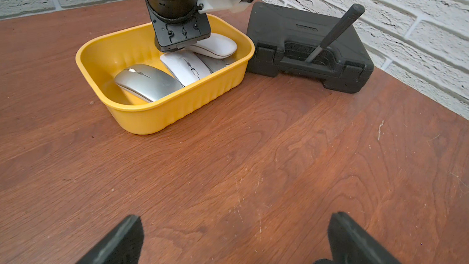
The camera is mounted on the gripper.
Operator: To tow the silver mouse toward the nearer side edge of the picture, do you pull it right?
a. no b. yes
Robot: a. no
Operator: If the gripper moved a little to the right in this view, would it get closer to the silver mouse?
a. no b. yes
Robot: a. no
